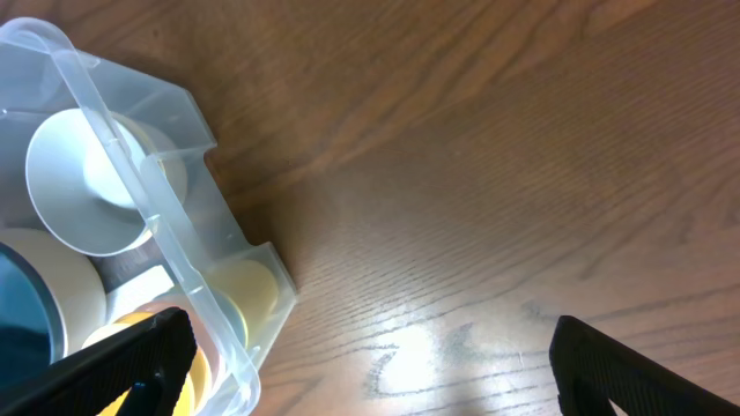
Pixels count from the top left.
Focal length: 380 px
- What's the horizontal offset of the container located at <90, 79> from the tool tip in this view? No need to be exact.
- It's 161 millimeters left.
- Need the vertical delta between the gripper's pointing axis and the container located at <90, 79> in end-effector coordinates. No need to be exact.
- Move 49 millimeters up.
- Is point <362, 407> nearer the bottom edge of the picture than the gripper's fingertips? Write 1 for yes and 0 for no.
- 1.
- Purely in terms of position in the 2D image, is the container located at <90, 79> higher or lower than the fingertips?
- The container located at <90, 79> is higher in the 2D image.
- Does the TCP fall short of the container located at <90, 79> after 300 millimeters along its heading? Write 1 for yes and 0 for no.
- 0
